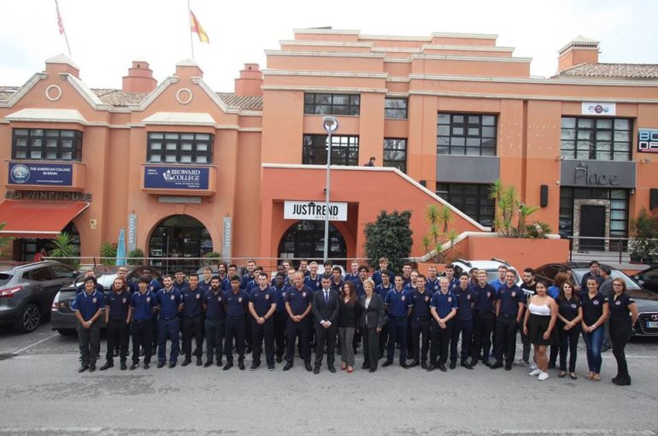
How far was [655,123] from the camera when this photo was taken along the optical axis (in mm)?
21688

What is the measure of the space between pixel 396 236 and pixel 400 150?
7647mm

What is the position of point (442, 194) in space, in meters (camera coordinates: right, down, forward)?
(5.25, -1.09, 22.23)

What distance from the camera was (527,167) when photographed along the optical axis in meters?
21.5

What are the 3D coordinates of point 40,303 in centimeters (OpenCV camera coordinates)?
(-706, 208, 1173)

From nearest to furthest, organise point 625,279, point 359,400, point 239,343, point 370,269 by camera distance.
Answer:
1. point 359,400
2. point 239,343
3. point 625,279
4. point 370,269

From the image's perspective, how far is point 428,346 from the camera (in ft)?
28.6

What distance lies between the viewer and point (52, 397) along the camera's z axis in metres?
7.06

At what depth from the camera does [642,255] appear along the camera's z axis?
696 inches

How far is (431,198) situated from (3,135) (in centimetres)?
1892

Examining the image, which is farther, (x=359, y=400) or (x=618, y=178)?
(x=618, y=178)

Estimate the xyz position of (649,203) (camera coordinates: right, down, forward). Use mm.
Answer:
(14346, -670, 21500)

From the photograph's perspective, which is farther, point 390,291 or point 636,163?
point 636,163

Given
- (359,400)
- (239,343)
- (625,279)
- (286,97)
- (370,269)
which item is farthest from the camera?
(286,97)

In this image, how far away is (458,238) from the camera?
55.9 ft

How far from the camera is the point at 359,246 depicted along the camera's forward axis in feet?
59.7

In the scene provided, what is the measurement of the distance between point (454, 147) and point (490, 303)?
14426 millimetres

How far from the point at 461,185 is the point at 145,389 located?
17846 millimetres

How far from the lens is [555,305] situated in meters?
8.02

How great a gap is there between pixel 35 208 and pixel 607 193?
25.8 m

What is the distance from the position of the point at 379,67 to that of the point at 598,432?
18.3 m

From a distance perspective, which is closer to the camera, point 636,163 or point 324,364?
point 324,364

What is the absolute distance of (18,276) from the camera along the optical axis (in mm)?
11398
